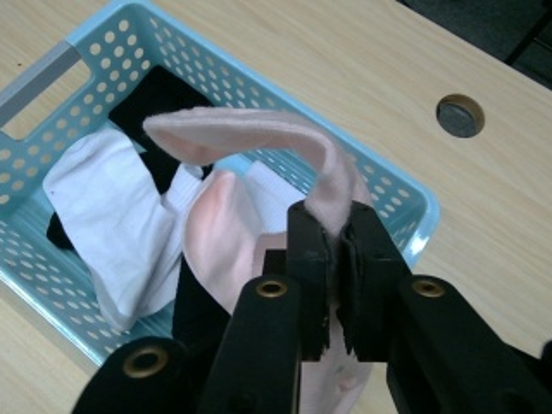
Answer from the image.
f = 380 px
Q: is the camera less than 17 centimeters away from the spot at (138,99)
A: No.
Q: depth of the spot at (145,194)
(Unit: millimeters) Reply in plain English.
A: The z-distance from the camera to the spot at (145,194) is 300 millimeters.
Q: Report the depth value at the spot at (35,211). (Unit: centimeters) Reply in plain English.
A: Looking through the camera, the spot at (35,211) is about 32.9 centimeters away.
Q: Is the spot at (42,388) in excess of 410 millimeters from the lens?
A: No.
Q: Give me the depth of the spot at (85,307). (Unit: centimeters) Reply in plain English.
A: The z-distance from the camera to the spot at (85,307) is 26.7 centimeters.
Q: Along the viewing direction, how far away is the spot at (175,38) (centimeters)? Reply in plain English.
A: The distance between the lens and the spot at (175,38) is 30.3 centimeters.
